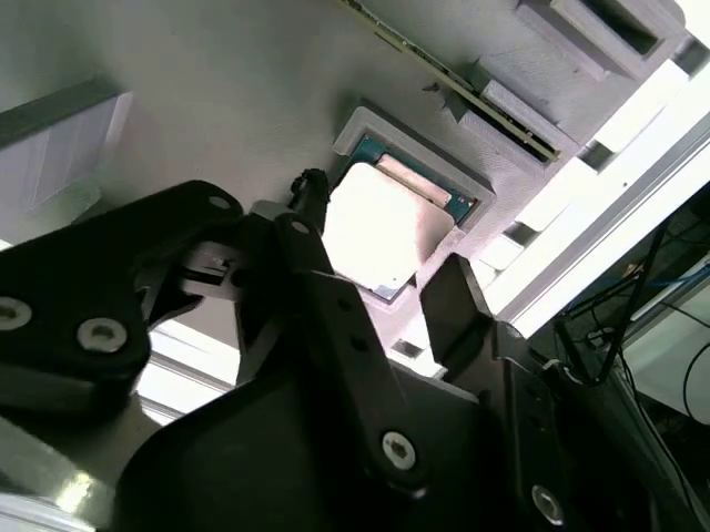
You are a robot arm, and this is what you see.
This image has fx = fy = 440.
From where this photo was taken, how far away is the point at <637, 63> in centimeters?
Answer: Approx. 11.6 cm.
Depth order question: does the point at <635, 20> come after the cpu at pixel <383, 227> going away from the camera? Reply YES or NO.
Answer: NO.
Which one is less deep in the scene, the point at <556, 493> or the point at <395, 294>?
Answer: The point at <556, 493>.
